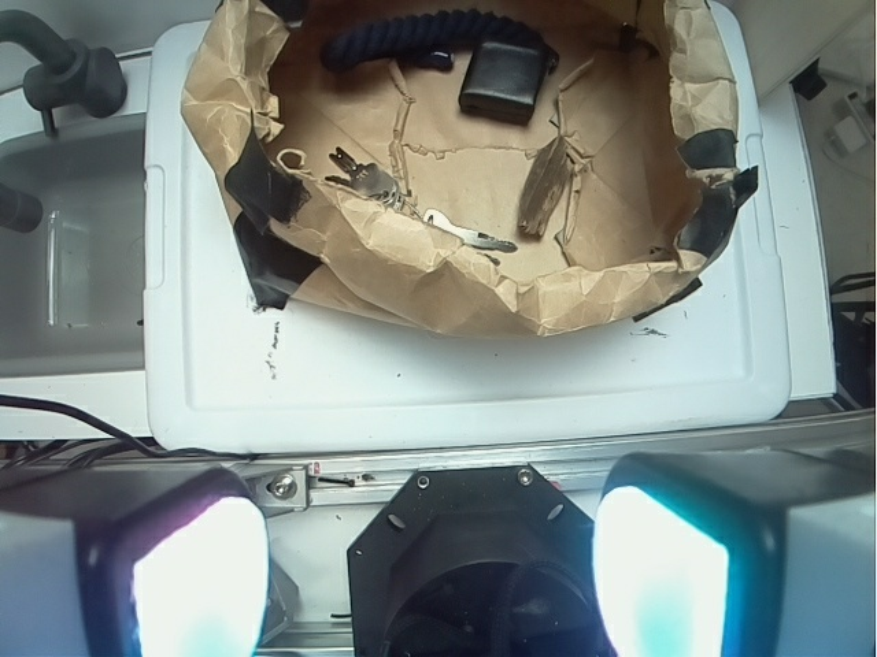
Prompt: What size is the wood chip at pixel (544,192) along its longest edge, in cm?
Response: Around 6.6 centimetres.

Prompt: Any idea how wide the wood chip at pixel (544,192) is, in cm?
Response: Around 2.4 centimetres.

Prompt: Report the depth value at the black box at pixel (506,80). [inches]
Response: Around 10.6 inches.

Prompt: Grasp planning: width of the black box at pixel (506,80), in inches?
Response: Around 1.8 inches.

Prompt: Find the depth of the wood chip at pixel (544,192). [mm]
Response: Around 283 millimetres.

